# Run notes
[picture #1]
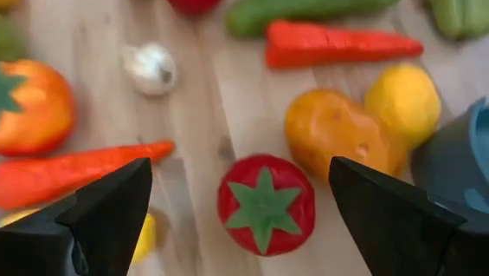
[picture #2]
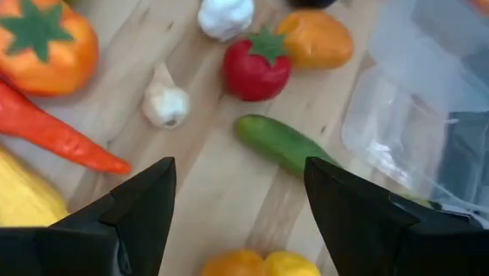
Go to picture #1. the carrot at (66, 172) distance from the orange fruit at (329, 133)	0.201 m
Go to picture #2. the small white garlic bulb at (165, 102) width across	0.042 m
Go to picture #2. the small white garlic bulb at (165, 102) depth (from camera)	0.246 m
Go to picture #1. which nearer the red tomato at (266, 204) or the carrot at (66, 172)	the red tomato
